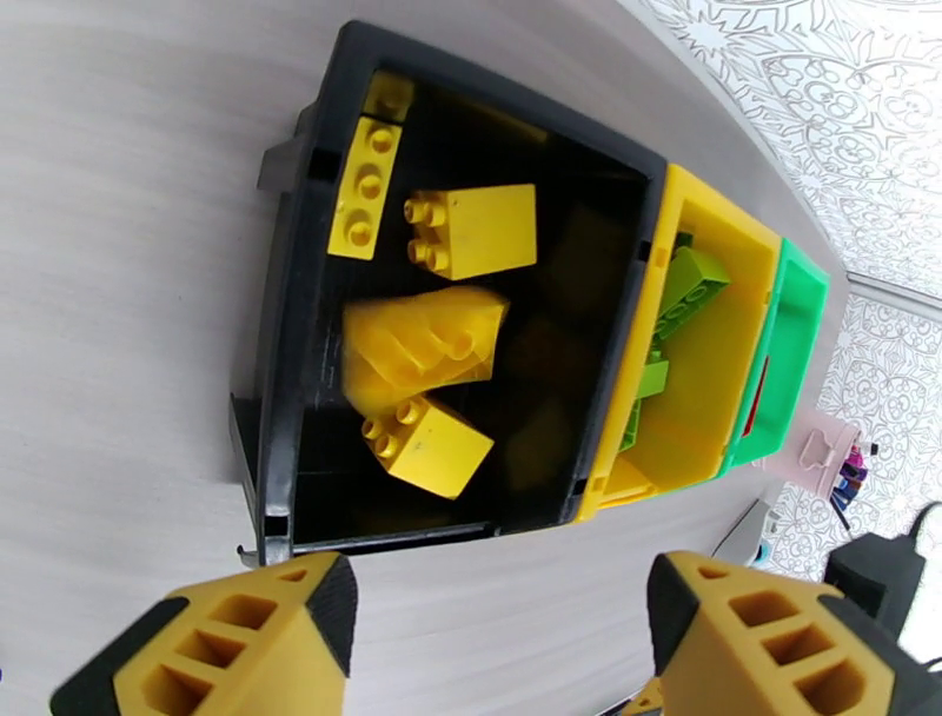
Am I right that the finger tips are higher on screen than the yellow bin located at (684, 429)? No.
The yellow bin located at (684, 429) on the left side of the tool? no
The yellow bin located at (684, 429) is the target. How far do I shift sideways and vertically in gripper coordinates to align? To center the yellow bin located at (684, 429) on the tool axis, the gripper moves 11.1 cm to the right and 7.9 cm down.
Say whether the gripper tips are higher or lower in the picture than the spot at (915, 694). In the picture, the gripper tips appear higher than the spot at (915, 694).
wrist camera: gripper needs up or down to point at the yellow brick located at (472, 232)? In the camera picture, the vertical way to aim at the yellow brick located at (472, 232) is up.
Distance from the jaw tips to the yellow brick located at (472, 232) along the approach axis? Depth-wise, along the approach, the yellow brick located at (472, 232) lies in front of the fingers by 10.9 cm.
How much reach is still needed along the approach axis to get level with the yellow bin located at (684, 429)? The forward distance from the fingertips along the tool axis to the yellow bin located at (684, 429) is 15.5 cm.
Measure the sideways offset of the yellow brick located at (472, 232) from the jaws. The lateral move that lines the hand up with the yellow brick located at (472, 232) is 0.7 cm to the left.
